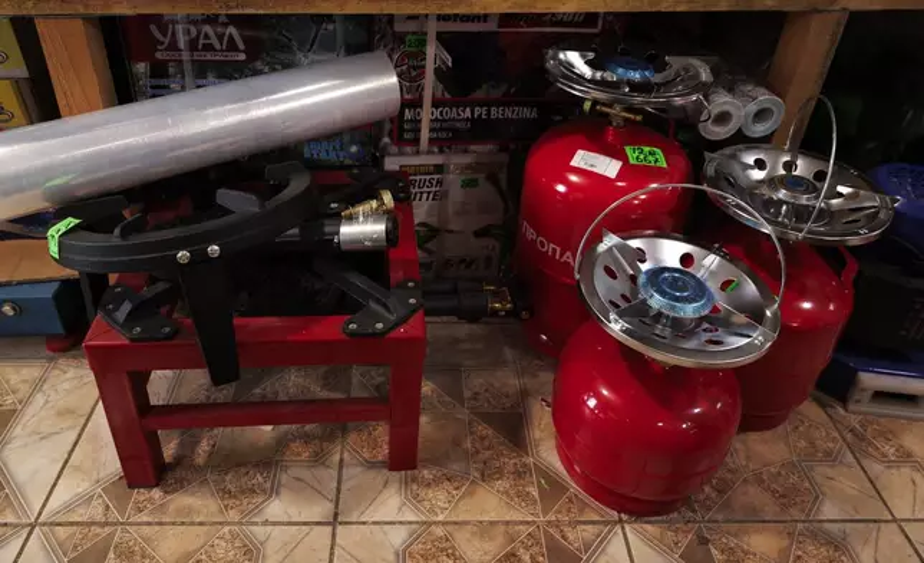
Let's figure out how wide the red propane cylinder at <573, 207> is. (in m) 0.23 meters
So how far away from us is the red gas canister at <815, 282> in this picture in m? 1.33 meters
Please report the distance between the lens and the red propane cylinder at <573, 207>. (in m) 1.37 meters
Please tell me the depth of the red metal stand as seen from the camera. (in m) 1.20 meters
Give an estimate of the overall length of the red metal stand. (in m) 0.40 meters
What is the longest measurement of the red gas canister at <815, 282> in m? 0.43 meters
